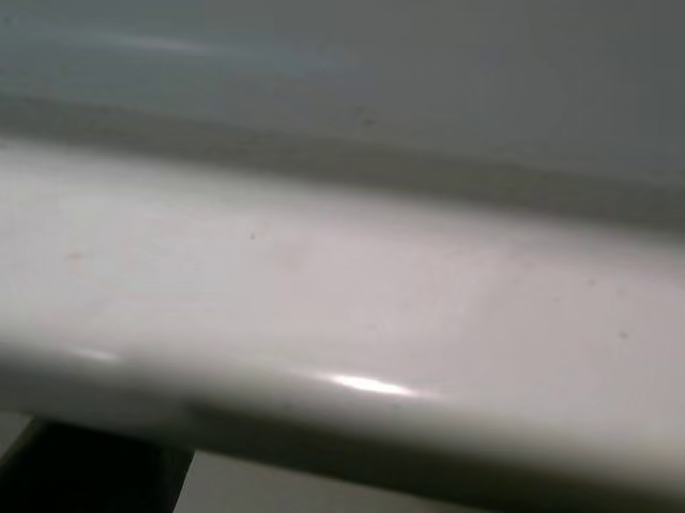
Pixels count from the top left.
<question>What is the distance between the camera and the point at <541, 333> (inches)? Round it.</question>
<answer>3</answer>
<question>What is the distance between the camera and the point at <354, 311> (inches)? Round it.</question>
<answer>4</answer>
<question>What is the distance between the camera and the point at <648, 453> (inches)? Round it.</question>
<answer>3</answer>
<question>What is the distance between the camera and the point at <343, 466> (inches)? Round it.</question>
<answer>3</answer>
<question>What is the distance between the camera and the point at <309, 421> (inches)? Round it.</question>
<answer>3</answer>
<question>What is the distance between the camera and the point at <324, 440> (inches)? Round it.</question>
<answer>3</answer>
